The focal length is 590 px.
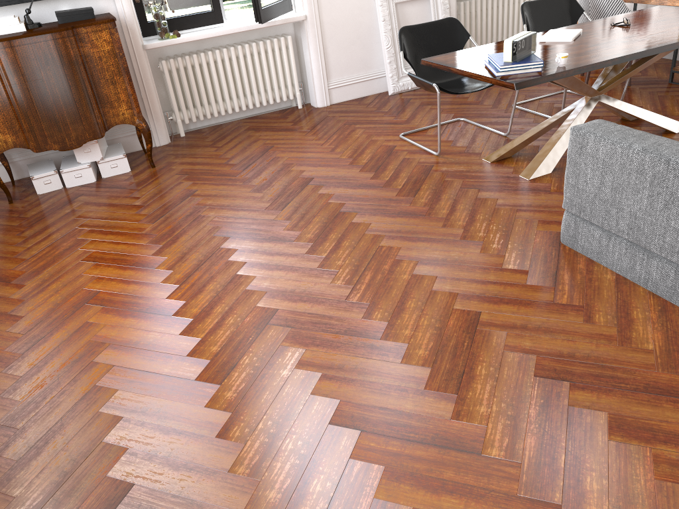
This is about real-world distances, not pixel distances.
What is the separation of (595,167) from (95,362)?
2.54 m

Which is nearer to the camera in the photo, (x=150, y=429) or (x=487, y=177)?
(x=150, y=429)

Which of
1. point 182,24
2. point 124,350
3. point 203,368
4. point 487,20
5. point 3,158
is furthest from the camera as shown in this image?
point 487,20

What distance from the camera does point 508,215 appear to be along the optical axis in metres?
3.54

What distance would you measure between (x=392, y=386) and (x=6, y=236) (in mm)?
3210

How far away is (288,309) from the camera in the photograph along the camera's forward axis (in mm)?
2954

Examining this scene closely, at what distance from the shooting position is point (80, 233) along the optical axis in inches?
160

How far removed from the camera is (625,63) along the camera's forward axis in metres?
4.27

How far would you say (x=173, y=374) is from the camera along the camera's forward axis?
261 centimetres

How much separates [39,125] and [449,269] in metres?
3.39

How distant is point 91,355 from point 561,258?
2.40m

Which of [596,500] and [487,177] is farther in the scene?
[487,177]

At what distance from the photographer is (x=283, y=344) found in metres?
2.70

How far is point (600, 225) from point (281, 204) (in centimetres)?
208

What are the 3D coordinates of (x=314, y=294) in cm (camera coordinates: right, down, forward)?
(-13, 14, 304)

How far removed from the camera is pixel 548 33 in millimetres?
4212

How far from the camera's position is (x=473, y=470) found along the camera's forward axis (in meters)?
1.99

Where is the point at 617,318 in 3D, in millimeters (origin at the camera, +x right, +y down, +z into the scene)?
(1221, 225, 2586)

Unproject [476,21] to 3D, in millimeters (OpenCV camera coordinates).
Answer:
(1545, -2775, 6634)

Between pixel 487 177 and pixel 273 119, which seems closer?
pixel 487 177

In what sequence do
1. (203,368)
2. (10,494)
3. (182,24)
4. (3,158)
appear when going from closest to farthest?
1. (10,494)
2. (203,368)
3. (3,158)
4. (182,24)

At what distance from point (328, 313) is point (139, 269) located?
1317 mm

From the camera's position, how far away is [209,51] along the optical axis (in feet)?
18.2
